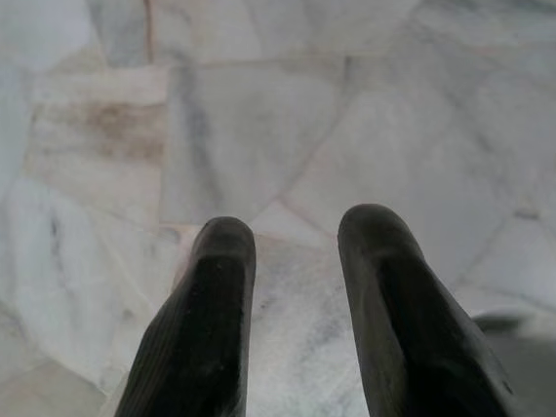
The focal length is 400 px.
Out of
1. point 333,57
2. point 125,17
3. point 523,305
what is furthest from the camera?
point 125,17

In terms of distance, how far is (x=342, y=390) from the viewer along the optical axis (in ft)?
2.14

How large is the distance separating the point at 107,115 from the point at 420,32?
624 mm

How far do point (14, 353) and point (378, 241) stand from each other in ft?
3.29

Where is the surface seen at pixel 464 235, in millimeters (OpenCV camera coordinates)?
(296, 43, 630)

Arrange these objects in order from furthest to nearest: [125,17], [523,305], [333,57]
[125,17] > [333,57] > [523,305]

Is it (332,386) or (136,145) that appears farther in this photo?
(136,145)

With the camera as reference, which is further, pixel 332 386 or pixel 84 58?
pixel 84 58

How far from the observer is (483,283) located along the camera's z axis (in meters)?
0.62

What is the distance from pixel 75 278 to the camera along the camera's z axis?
806mm

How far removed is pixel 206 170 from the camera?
0.75 meters

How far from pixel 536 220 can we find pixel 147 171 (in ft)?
2.25

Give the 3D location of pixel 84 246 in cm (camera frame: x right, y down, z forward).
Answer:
(-40.2, 7.8, 80.6)

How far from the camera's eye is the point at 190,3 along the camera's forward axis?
0.80 m

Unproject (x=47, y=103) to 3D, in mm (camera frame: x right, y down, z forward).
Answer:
(-507, -230, 855)

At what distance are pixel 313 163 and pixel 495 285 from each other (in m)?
0.35

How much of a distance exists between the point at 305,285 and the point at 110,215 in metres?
0.42

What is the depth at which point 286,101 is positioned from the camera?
72.3 centimetres

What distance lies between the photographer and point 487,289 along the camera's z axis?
2.016 ft

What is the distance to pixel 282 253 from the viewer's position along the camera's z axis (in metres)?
0.70

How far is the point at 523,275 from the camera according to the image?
1.987 feet

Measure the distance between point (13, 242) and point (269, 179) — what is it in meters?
0.60

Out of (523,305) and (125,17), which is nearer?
(523,305)
